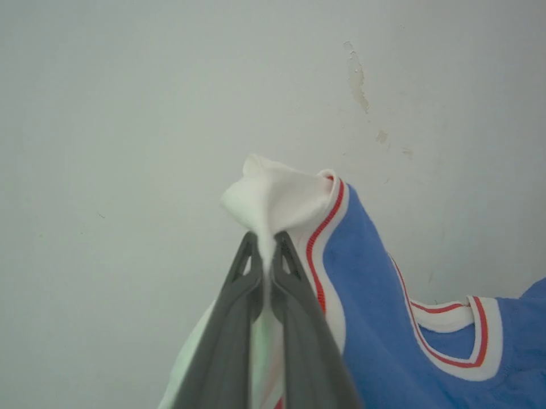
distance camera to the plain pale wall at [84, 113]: 30.4 cm.
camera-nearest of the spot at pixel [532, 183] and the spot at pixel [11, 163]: The spot at pixel [11, 163].
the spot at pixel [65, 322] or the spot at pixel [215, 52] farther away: The spot at pixel [65, 322].
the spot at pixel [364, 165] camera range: 38.8 cm.
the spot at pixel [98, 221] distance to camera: 35.3 cm.
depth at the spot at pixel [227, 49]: 32.5 cm.
